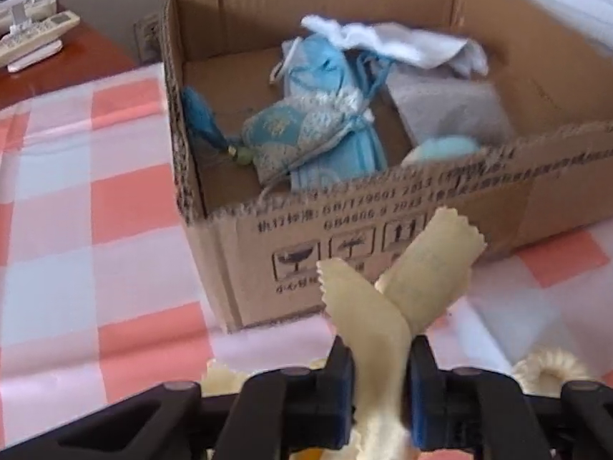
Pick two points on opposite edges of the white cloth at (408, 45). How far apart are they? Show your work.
Real span ≈ 13.3 cm
Opposite edges: (302, 23), (486, 62)
Span in the image = √((486 − 302)² + (62 − 23)²) = 188 px
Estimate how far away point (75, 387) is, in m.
0.210
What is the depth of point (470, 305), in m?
0.262
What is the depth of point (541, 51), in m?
0.359
